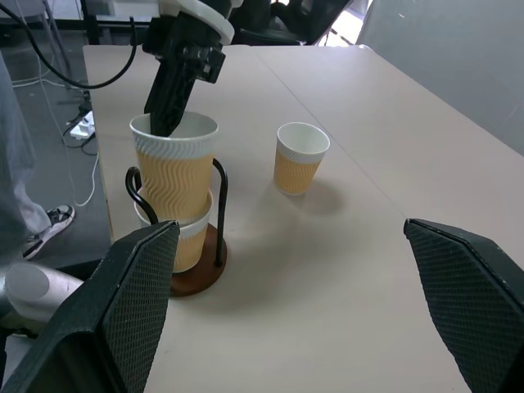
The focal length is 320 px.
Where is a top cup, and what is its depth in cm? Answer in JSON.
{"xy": [175, 163], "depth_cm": 25.7}
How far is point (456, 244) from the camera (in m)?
0.077
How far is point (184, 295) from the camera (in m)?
0.334
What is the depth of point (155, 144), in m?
0.246
